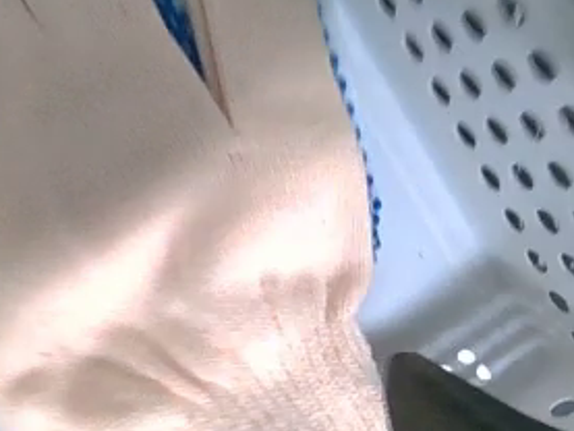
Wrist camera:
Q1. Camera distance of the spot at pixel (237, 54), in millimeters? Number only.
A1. 202

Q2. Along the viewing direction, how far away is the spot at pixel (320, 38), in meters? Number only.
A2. 0.213

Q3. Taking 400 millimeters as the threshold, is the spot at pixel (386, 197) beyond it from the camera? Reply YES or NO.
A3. NO

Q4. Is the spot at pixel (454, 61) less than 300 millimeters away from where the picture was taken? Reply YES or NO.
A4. YES

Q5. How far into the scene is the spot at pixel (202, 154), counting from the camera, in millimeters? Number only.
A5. 198

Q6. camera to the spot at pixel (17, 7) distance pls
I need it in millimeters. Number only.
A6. 189

